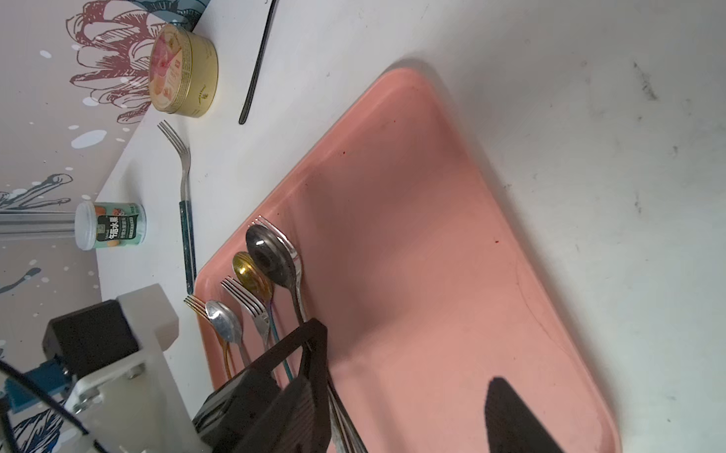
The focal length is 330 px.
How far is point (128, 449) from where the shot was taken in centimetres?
16.9

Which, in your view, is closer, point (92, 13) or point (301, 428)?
point (301, 428)

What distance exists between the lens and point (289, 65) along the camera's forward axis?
333 mm

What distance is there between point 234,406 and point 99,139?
0.633 metres

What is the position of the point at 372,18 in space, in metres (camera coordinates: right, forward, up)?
(0.009, 0.263, 0.159)

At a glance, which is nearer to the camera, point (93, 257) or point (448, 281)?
point (448, 281)

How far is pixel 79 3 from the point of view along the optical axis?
42.7 cm

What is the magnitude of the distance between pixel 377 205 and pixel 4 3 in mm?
498

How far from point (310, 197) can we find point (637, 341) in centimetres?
25.5

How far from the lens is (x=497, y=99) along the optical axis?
200mm

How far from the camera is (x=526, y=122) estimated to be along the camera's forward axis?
18.9 centimetres

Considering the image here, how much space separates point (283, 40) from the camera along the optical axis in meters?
0.339

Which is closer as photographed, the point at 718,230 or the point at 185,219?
the point at 718,230

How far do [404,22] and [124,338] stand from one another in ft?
0.826

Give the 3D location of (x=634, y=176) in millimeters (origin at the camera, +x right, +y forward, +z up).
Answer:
(139, 156, 24)

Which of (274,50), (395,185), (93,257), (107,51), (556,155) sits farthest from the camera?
(93,257)

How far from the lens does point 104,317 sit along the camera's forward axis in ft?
0.569

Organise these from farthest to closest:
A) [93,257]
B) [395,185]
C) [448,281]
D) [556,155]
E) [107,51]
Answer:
[93,257]
[107,51]
[395,185]
[448,281]
[556,155]

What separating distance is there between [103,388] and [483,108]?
0.242 metres

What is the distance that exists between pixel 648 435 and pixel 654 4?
7.93 inches

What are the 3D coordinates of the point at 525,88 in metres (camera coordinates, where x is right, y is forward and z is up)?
(0.099, 0.188, 0.078)

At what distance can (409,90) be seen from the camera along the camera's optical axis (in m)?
0.241

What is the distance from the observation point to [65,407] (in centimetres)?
16.7
